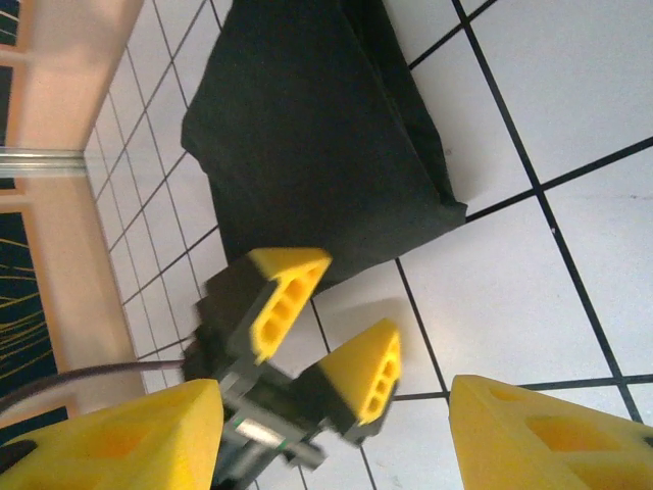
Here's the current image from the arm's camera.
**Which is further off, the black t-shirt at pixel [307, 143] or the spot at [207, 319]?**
Between the black t-shirt at pixel [307, 143] and the spot at [207, 319], the object deeper in the scene is the black t-shirt at pixel [307, 143].

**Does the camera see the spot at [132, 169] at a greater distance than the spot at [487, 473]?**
Yes

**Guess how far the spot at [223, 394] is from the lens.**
From the look of it, the spot at [223, 394] is 178 mm from the camera.

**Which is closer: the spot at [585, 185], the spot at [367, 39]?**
Comparing the spot at [585, 185] and the spot at [367, 39], the smaller distance from the camera belongs to the spot at [585, 185].

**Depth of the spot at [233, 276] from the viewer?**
The camera sees the spot at [233, 276] at a depth of 207 mm.

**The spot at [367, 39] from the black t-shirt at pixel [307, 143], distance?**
The Euclidean distance from the spot at [367, 39] to the black t-shirt at pixel [307, 143] measures 82 mm.

